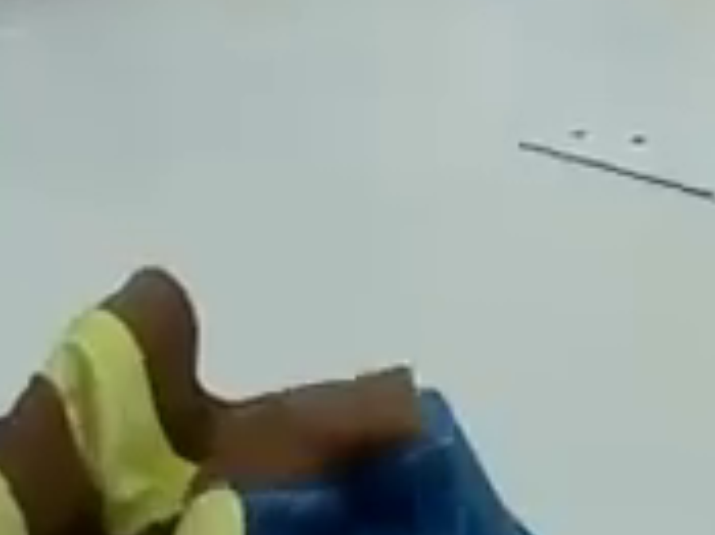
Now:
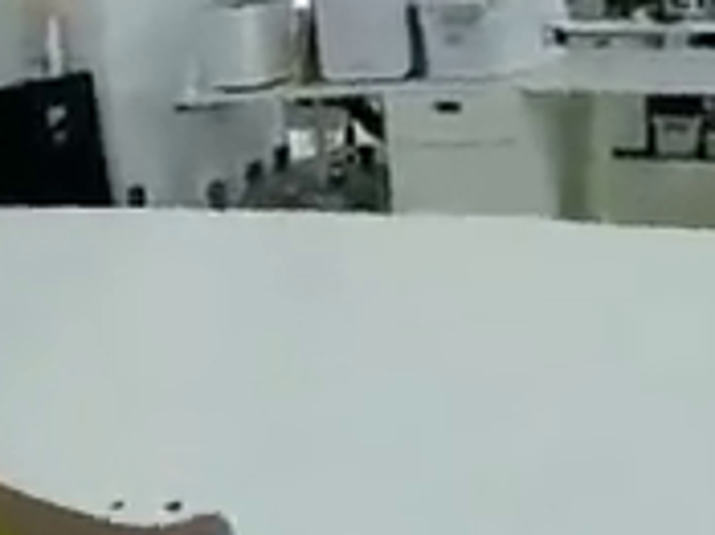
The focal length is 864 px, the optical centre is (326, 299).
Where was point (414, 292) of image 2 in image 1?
out of view
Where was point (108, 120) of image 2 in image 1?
out of view
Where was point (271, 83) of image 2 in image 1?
out of view
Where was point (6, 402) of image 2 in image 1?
[422, 69]
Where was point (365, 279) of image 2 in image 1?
out of view
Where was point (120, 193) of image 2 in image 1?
out of view
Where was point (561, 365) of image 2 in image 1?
out of view
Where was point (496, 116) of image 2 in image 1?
out of view
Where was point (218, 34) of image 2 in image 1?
out of view
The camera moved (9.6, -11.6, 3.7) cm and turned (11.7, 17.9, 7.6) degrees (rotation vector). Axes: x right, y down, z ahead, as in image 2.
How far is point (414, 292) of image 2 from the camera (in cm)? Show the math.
In image 1: out of view, so can't triangulate
Depth by eye ≈ 75.0 cm
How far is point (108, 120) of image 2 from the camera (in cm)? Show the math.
In image 1: out of view, so can't triangulate
Depth by eye ≈ 271.7 cm
